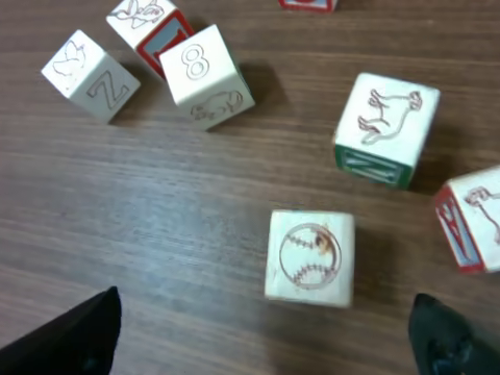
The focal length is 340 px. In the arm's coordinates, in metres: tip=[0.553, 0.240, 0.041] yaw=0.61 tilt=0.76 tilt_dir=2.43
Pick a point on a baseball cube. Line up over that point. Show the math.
Baseball cube: at (311, 258)
Spot straight below the gripper: (277, 308)
Offset right in the picture ≈ 0.011 m
Offset up in the picture ≈ 0.016 m
Picture right, in the arm's axes = (cos(yaw), sin(yaw)) = (cos(0.61), sin(0.61)) = (0.820, 0.573)
Picture up, in the arm's axes = (-sin(yaw), cos(yaw)) = (-0.573, 0.820)
Move = offset right · picture right + offset up · picture up = 0.011 · (0.820, 0.573) + 0.016 · (-0.573, 0.820) = (0.000, 0.019) m
Target = tip + move = (0.553, 0.240) + (0.000, 0.019) = (0.553, 0.259) m
Length of the move = √(0.000² + 0.019²) = 0.019 m
Lined up before moving (within 0.02 m)? 0.019 < 0.02, so yes
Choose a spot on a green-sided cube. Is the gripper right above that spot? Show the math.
Green-sided cube: at (384, 124)
Spot straight below the gripper: (277, 308)
Offset right in the picture ≈ 0.039 m
Offset up in the picture ≈ 0.062 m
Picture right, in the arm's axes = (cos(yaw), sin(yaw)) = (cos(0.61), sin(0.61)) = (0.820, 0.573)
Picture up, in the arm's axes = (-sin(yaw), cos(yaw)) = (-0.573, 0.820)
Move = offset right · picture right + offset up · picture up = 0.039 · (0.820, 0.573) + 0.062 · (-0.573, 0.820) = (-0.004, 0.073) m
Target = tip + move = (0.553, 0.240) + (-0.004, 0.073) = (0.549, 0.313) m
Length of the move = √((-0.004)² + 0.073²) = 0.073 m
Lined up (within 0.02 m)? 0.073 ≥ 0.02, so no
